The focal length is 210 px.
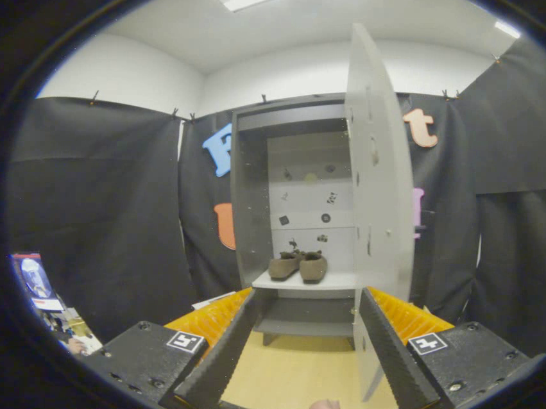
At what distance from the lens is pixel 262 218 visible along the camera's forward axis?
2.610 ft

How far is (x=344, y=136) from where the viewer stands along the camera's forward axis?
798mm

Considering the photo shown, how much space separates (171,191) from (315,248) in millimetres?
939

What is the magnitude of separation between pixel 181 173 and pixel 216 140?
0.32 m

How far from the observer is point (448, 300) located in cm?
81.3

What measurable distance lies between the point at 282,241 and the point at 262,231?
13.1 centimetres

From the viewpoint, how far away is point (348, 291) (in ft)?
2.44

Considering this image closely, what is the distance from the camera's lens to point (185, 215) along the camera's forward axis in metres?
1.23

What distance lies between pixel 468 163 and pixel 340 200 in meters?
0.88

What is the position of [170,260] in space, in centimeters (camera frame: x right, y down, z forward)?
(-63.0, 36.7, 111.8)

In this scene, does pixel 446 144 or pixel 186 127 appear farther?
pixel 186 127

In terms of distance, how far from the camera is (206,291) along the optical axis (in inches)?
48.50

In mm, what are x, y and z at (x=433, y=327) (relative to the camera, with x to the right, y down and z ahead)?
(79, 73, 65)

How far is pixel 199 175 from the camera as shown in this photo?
1.25 m

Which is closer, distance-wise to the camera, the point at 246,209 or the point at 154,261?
the point at 246,209

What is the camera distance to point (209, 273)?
4.001ft
